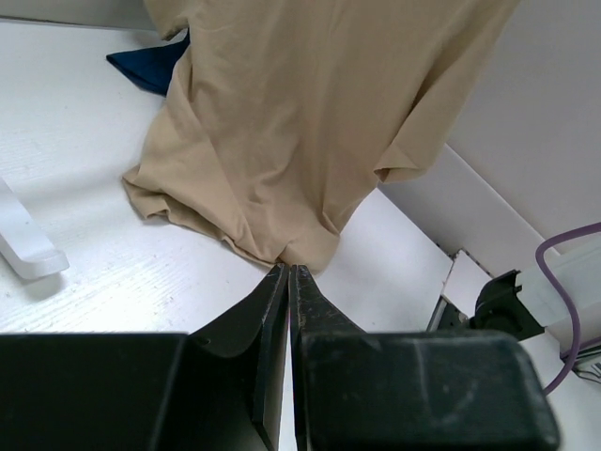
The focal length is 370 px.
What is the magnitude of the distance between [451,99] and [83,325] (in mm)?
417

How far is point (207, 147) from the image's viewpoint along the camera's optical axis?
0.495m

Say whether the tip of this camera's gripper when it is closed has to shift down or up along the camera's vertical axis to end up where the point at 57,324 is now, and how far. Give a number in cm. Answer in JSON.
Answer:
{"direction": "down", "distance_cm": 6.1}

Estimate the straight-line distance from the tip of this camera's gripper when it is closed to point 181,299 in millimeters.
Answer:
257

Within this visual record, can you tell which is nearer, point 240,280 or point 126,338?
point 126,338

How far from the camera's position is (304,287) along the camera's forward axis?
11.3 cm

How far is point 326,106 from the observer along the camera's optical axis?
1.605 ft

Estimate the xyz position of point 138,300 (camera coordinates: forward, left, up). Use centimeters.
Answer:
(34.7, 15.6, -6.6)

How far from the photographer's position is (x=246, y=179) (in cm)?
51.0

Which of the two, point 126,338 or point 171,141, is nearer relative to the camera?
point 126,338

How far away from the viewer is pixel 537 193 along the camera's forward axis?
2.215ft

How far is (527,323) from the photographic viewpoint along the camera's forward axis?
0.435m

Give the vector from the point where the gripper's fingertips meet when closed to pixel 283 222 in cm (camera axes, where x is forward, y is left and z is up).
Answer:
(33.4, 2.0, 2.8)

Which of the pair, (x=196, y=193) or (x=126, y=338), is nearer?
(x=126, y=338)

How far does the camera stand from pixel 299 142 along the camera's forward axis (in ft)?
1.739

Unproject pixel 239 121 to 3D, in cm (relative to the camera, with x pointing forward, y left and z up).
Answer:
(52.7, 9.1, 15.7)

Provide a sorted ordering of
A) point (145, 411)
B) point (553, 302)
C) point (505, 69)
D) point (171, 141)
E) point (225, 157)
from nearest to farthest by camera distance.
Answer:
1. point (145, 411)
2. point (553, 302)
3. point (171, 141)
4. point (225, 157)
5. point (505, 69)

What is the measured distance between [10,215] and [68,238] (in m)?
0.049

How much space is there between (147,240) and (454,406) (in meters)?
0.405

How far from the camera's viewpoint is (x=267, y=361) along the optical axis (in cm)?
6.0

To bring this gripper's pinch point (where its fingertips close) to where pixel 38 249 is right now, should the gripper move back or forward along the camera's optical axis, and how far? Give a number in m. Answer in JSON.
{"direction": "forward", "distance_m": 0.157}

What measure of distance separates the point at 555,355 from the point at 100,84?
0.925 m

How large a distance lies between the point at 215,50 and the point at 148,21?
0.302 meters

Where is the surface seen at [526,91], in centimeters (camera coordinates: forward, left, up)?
(62.6, -38.4, 24.0)

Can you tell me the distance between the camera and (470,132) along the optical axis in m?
0.692

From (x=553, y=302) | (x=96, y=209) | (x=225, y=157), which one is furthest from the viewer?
(x=225, y=157)

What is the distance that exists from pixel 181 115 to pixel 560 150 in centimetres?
63.0
